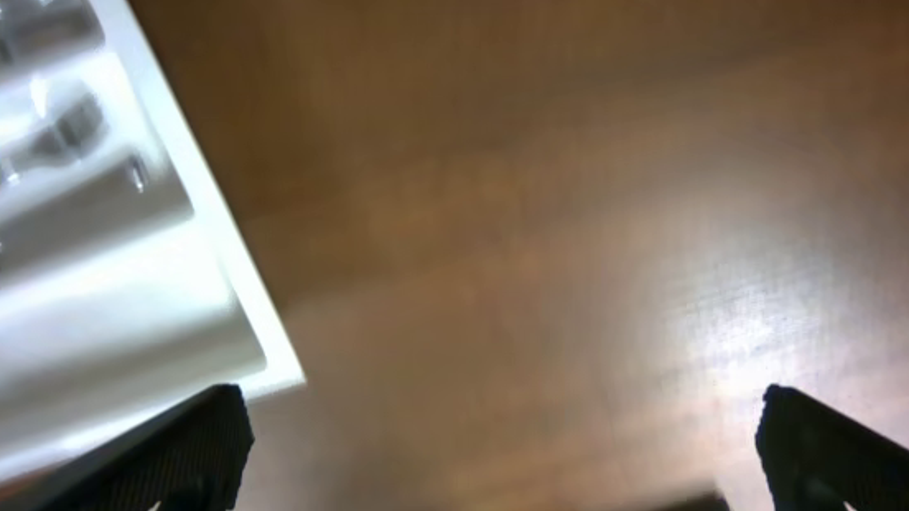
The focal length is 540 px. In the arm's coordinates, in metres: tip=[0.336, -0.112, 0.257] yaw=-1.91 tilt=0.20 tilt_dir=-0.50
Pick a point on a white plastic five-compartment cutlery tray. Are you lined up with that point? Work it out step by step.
White plastic five-compartment cutlery tray: pixel (127, 317)
Where the gripper would land: (486, 178)
Offset right in the picture: about -0.252 m
Offset up in the picture: about -0.101 m
Picture right, in the arm's axes = (cos(yaw), sin(yaw)) = (cos(-1.91), sin(-1.91)) = (-0.333, -0.943)
Picture up, in the arm's axes = (-sin(yaw), cos(yaw)) = (0.943, -0.333)
Move = offset right * picture right + offset up * picture up = -0.252 * (-0.333, -0.943) + (-0.101) * (0.943, -0.333) = (-0.011, 0.271) m
Target = tip + move = (0.336, -0.112) + (-0.011, 0.271) = (0.325, 0.159) m
Distance to move = sqrt((-0.011)^2 + 0.271^2) = 0.271 m
Lined up (within 0.02 m)? 0.271 >= 0.02, so no
